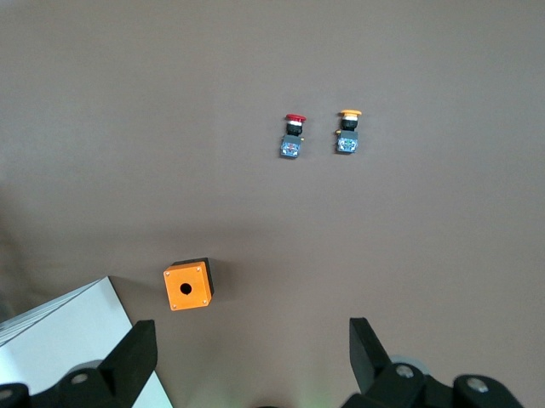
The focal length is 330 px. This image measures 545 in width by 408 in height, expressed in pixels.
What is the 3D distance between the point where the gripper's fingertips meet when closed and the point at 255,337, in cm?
56.5

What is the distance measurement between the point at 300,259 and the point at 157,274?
29.3cm

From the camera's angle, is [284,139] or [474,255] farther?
[474,255]

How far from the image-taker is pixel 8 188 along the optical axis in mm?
652

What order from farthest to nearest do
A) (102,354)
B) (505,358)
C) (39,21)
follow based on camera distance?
(505,358) → (39,21) → (102,354)

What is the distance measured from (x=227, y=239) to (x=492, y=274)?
1.777 ft

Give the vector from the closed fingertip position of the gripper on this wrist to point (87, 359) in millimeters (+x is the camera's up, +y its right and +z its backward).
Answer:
(-183, -284, -350)

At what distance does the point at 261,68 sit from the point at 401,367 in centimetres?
60.6

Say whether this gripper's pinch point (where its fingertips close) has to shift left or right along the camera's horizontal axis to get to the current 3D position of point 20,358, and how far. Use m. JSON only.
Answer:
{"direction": "left", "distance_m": 0.307}

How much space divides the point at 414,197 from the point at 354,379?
15.85 inches

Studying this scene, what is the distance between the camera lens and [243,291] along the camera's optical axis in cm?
67.4

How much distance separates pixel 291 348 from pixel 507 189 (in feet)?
1.767

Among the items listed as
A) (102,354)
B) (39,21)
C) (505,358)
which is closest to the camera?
(102,354)

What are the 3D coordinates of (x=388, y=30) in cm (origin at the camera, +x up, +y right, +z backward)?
(32.7, 21.3, -60.9)

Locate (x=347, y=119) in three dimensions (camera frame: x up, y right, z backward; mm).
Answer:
(158, 135, -606)

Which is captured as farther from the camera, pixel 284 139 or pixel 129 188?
pixel 129 188

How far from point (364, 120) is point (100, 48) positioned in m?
0.523

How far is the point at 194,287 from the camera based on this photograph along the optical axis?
609mm

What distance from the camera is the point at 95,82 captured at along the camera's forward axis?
0.628m

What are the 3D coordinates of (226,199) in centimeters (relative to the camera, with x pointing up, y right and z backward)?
(1.2, -9.4, -65.2)

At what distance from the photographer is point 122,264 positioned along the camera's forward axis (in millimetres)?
669

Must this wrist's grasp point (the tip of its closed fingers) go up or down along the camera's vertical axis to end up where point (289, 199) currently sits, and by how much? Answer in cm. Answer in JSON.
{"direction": "up", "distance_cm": 7.2}

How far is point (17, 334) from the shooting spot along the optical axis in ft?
1.401

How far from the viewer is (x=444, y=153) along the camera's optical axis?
0.636 m

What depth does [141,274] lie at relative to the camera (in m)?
0.670

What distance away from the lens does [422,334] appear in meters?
0.680

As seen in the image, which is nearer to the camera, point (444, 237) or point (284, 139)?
point (284, 139)
